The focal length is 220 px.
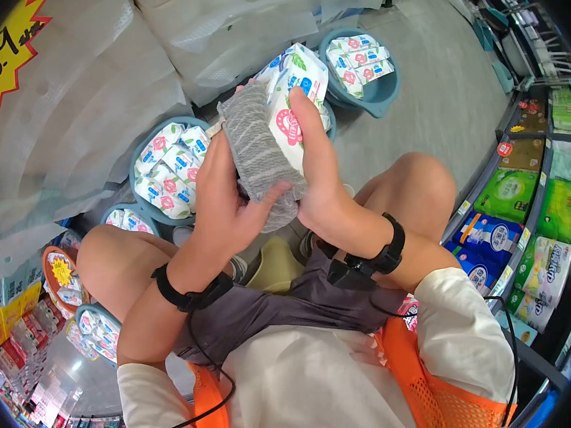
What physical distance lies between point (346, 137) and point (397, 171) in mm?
464

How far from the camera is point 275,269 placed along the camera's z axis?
1.983 feet

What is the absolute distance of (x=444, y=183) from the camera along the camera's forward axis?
0.879 feet

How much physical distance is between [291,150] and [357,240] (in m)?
0.116

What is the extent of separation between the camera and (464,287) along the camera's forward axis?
198mm

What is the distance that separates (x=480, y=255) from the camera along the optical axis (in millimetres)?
573

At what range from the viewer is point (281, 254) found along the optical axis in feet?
2.132

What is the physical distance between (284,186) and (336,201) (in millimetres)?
53

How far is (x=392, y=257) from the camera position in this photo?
229 millimetres

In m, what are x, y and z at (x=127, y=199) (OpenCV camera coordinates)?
(-0.559, -0.051, 0.631)

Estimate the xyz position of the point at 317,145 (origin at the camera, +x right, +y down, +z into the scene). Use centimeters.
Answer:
(2.8, -5.9, 18.0)

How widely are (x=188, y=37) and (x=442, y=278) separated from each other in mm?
464

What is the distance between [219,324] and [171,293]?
0.173 m

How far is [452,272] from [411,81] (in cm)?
91.4

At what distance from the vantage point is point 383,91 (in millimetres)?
590

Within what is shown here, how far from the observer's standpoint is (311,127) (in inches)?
7.02

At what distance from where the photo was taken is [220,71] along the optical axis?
0.357 metres

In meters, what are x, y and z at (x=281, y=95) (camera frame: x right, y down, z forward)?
(-0.003, -0.106, 0.176)
